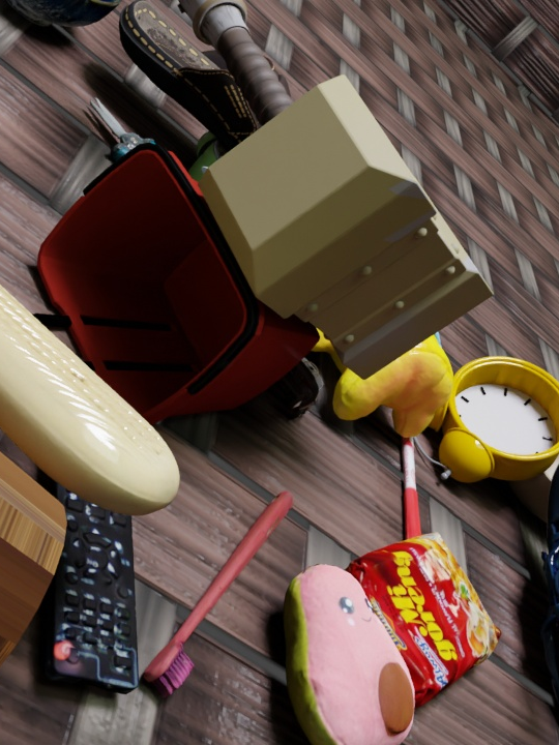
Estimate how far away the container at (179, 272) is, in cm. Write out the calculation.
Opposite edges: (85, 188), (254, 399)
Real span across the line of sight ~ 15.7 cm
Apparent span = sqrt((254 - 85)**2 + (399 - 188)**2) = 270 px
Focal length ~ 950 px
Distance from the camera = focal length * real span / apparent span = 950 * 15.7 / 270 = 55.2 cm
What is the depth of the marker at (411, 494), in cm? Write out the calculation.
Opposite edges: (405, 438), (413, 538)
Real span across the line of sight ~ 7.9 cm
Apparent span = sqrt((413 - 405)**2 + (538 - 438)**2) = 100 px
Distance from the camera = focal length * real span / apparent span = 950 * 7.9 / 100 = 75.0 cm
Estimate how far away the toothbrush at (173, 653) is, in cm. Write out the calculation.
Opposite edges: (292, 503), (154, 689)
Real span across the line of sight ~ 13.0 cm
Apparent span = sqrt((292 - 154)**2 + (689 - 503)**2) = 232 px
Distance from the camera = focal length * real span / apparent span = 950 * 13.0 / 232 = 53.2 cm
